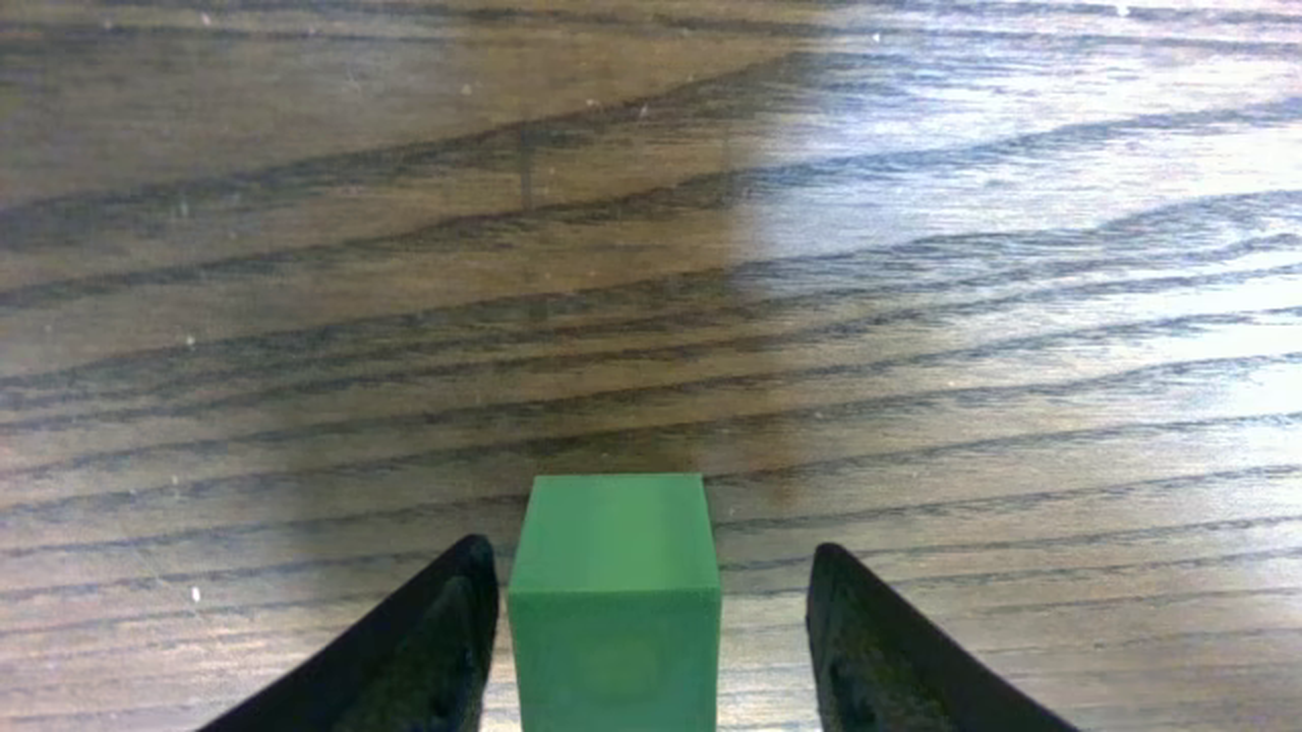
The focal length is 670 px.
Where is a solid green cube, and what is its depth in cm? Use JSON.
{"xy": [613, 598], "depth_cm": 7.7}
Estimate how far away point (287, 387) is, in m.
0.095
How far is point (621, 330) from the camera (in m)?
0.093
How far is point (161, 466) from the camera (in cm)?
9.9
